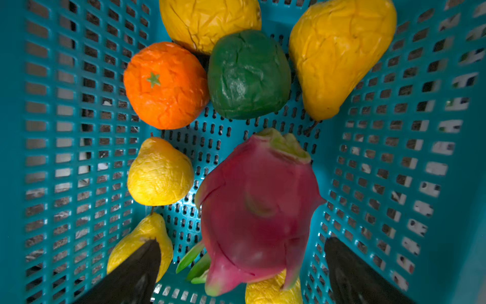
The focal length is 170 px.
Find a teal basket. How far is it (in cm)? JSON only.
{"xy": [397, 153], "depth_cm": 11.0}
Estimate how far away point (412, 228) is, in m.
0.096
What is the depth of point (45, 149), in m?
0.112
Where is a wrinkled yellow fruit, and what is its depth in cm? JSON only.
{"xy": [341, 36], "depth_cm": 10.7}
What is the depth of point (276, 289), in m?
0.152
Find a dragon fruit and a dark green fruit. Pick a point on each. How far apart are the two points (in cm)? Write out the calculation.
Dragon fruit: at (259, 197), depth ~ 9.6 cm
Dark green fruit: at (248, 74), depth ~ 10.8 cm
Gap across the image ~ 7.1 cm
Depth gap = 10.8 - 9.6 = 1.2 cm
Total distance = sqrt(gap across the image**2 + depth gap**2) = sqrt(7.1**2 + 1.2**2) = 7.2 cm
